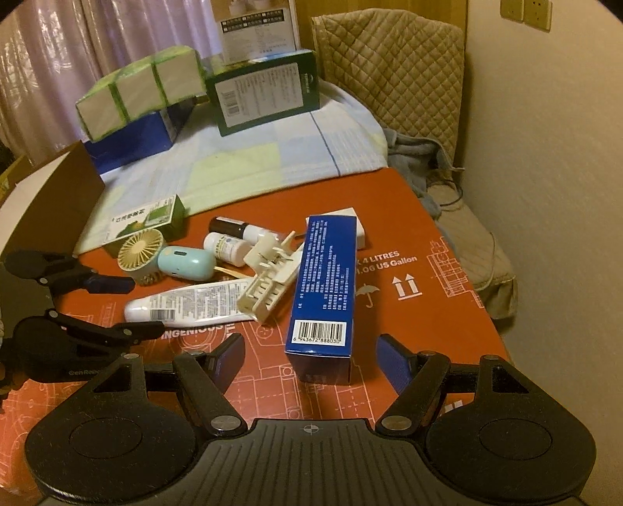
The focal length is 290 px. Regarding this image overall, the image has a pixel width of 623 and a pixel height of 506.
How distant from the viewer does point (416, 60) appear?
569 millimetres

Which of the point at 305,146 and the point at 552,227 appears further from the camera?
the point at 552,227

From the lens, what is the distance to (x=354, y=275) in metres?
0.196

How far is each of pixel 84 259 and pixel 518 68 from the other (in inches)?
38.87

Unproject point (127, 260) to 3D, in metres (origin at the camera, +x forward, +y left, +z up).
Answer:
(0.282, 0.207, 0.011)

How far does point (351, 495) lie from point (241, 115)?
0.557 metres

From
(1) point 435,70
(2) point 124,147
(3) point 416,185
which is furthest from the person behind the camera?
(3) point 416,185

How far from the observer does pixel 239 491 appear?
0.038m

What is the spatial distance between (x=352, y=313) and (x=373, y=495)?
14.2 cm

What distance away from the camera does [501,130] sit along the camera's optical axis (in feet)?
1.976

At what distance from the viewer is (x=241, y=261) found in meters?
0.289

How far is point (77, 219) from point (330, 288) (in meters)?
0.456

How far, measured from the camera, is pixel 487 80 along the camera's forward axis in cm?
56.8

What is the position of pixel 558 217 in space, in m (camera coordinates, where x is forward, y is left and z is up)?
(0.504, -0.598, 0.125)

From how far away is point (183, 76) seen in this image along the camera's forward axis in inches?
16.23

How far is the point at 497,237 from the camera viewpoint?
75.8 cm

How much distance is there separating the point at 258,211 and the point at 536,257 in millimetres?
723

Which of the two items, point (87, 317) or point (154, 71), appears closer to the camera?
point (87, 317)

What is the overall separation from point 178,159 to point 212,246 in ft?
0.934

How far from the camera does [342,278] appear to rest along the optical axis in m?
0.195

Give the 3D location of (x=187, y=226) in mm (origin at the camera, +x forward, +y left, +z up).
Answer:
(351, 159, 55)

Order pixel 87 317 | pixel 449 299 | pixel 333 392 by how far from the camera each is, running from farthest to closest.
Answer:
pixel 87 317 > pixel 449 299 > pixel 333 392

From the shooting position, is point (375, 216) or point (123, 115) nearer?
point (375, 216)
